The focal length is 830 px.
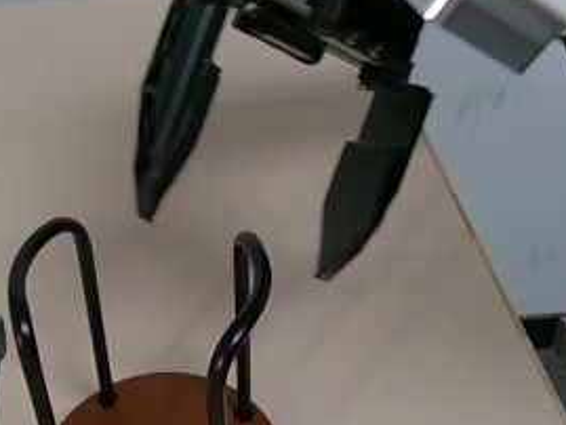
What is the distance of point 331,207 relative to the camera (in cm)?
30.9

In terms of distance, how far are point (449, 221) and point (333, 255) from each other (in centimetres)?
18.6

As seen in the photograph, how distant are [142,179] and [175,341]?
0.13 m

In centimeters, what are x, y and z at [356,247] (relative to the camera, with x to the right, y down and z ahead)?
(2.6, 1.3, 30.3)

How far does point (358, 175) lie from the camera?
305 mm

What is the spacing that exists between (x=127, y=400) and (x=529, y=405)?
0.18 m

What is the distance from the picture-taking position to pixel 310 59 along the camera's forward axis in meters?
0.30

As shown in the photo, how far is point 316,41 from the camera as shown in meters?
0.29

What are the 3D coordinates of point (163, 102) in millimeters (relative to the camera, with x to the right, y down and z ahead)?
(-40, -36, 274)

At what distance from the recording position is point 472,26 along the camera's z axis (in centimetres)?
22.4

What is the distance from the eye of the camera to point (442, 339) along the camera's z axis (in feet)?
1.34

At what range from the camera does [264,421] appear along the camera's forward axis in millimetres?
357

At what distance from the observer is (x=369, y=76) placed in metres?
0.30

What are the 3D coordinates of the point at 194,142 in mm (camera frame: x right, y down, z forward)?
(-30, -24, 283)

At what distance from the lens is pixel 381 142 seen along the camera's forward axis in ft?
0.99
